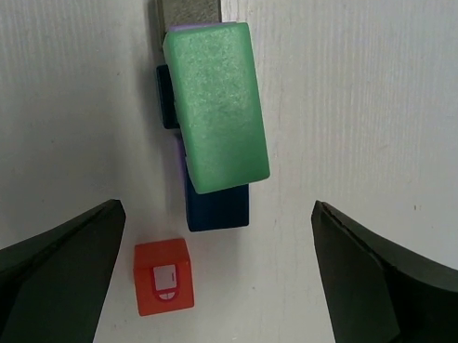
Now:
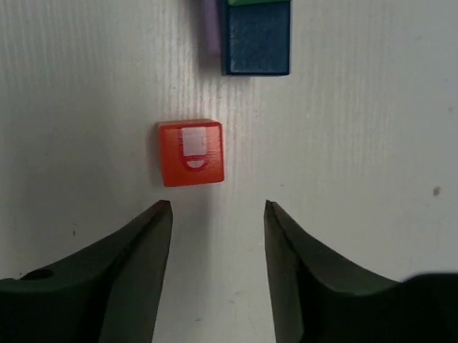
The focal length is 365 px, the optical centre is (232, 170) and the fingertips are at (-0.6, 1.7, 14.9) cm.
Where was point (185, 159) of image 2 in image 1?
[157, 293]
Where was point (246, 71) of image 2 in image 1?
[208, 228]
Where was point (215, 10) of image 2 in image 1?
[180, 168]
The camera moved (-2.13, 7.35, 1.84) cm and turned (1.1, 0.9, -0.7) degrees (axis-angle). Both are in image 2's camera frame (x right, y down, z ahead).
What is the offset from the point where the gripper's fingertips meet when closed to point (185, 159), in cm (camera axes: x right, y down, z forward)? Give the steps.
In image 1: (157, 293)
Lens distortion: small
Corrected for the turn = (157, 293) rotated by (-1.1, -0.9, 0.7) degrees = (149, 300)
Parallax in y = 300 - 159 = 141 px
Pixels from centre = 300 - 170 = 130 px
Depth = (focal length · move down - pixels from centre · move ahead) / parallax = (365 · 7.35 - 130 · 1.84) / 141 = (2682.75 - 239.2) / 141 = 2443.55 / 141 = 17.3 cm
Right of the camera = (x - centre x) · depth / focal length = (185 - 232) · 17.3 / 365 = -2.2 cm
Down from the camera = (y - centre y) · depth / focal length = (159 - 170) · 17.3 / 365 = -0.5 cm
From the fingertips = (right, down, depth) - fingertips = (-2.2, -0.5, 17.3) - (-0.6, 1.7, 14.9) = (-1.6, -2.2, 2.4) cm
Between the fingers? no
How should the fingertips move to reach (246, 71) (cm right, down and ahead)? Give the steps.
In image 1: (208, 228)
Lens distortion: small
Corrected for the turn = (208, 228) rotated by (-1.1, -0.9, 0.7) degrees = (201, 235)
Parallax in y = 235 - 71 = 164 px
Pixels from centre = 235 - 170 = 65 px
Depth = (focal length · move down - pixels from centre · move ahead) / parallax = (365 · 7.35 - 65 · 1.84) / 164 = (2682.75 - 119.6) / 164 = 2563.15 / 164 = 15.6 cm
Right of the camera = (x - centre x) · depth / focal length = (246 - 232) · 15.6 / 365 = 0.6 cm
Down from the camera = (y - centre y) · depth / focal length = (71 - 170) · 15.6 / 365 = -4.2 cm
From the fingertips = (right, down, depth) - fingertips = (0.6, -4.2, 15.6) - (-0.6, 1.7, 14.9) = (1.2, -5.9, 0.7) cm
Between the fingers? no
